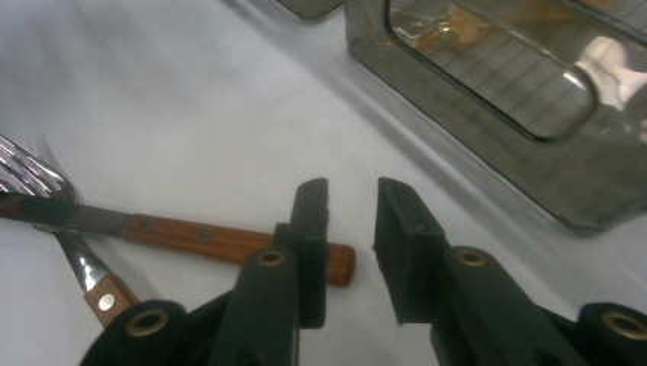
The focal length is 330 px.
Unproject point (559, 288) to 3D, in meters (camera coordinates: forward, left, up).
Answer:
(0.123, -0.089, -0.040)

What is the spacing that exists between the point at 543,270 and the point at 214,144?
0.156 meters

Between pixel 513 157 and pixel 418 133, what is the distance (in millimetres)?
44

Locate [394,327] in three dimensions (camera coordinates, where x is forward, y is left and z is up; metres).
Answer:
(0.123, -0.027, -0.054)

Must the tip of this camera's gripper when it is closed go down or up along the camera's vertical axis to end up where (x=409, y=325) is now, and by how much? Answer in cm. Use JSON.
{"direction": "down", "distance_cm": 4.7}

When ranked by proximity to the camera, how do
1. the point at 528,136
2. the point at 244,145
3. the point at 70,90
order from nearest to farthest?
the point at 528,136 → the point at 244,145 → the point at 70,90

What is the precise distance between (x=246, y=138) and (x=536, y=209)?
13.6 centimetres

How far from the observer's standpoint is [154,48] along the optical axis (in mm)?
207

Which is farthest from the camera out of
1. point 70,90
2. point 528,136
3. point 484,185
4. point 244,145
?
point 70,90

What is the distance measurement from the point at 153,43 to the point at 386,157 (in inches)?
6.56

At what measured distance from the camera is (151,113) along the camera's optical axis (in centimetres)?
18.3

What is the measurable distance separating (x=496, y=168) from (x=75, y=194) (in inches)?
7.84

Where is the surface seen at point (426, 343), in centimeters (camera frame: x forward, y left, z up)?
(12.0, -3.8, -5.8)

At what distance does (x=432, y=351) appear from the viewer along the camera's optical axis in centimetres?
11.9

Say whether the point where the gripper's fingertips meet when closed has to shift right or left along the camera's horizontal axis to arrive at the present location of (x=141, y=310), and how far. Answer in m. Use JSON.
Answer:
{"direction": "left", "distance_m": 0.039}

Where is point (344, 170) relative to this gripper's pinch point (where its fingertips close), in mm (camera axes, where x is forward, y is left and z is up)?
(43, -1, 13)

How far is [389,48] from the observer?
0.152 meters

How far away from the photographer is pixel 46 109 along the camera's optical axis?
192 millimetres

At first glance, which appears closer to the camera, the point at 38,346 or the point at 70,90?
the point at 38,346

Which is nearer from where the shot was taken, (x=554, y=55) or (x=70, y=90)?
(x=554, y=55)

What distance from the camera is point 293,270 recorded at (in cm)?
6.3

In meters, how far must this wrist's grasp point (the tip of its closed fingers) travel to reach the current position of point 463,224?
0.057

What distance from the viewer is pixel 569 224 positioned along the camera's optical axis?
0.129 m

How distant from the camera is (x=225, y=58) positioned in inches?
7.75

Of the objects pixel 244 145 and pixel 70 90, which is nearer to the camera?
pixel 244 145

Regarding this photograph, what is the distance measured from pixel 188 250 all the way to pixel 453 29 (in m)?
0.170

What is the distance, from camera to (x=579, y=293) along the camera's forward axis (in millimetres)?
122
